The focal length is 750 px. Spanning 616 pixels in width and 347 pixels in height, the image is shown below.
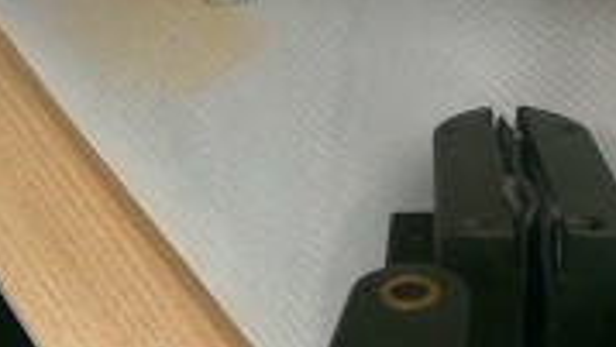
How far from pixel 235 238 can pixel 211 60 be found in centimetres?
3.3

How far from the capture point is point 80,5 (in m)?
0.148

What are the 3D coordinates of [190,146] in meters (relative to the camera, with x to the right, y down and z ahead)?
(-0.019, -0.005, 0.130)

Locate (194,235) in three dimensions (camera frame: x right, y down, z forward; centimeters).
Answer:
(-1.7, 1.0, 12.5)

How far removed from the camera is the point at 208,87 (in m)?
0.133

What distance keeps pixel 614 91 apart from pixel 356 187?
0.043 meters

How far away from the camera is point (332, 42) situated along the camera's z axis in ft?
0.419

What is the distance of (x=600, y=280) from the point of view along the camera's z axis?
0.211ft

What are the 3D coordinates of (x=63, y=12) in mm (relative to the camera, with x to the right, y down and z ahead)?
(-45, -31, 149)

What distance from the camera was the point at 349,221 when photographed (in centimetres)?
11.6

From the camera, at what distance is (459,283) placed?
64 mm

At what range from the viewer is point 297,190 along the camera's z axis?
4.75 inches

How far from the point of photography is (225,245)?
0.122 m

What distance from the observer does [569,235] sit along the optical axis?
0.212 ft

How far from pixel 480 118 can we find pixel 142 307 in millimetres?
82
